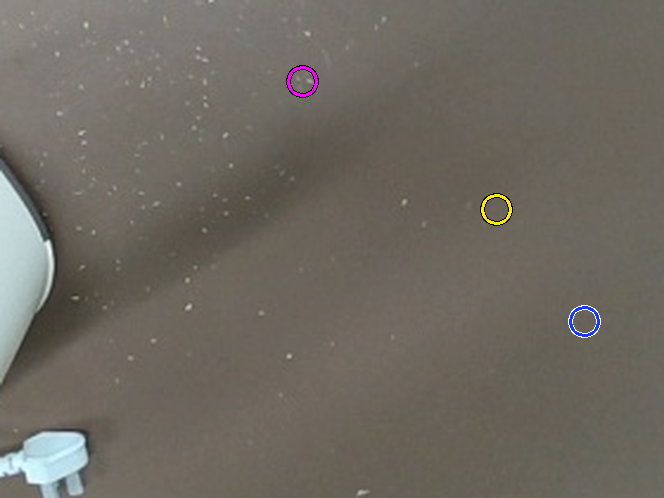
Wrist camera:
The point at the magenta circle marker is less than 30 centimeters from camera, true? Nope.
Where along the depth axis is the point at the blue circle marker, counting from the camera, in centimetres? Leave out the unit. 54.3
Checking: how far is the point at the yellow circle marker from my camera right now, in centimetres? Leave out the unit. 51.3
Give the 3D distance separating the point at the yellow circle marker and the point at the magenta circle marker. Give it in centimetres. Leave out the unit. 12.7
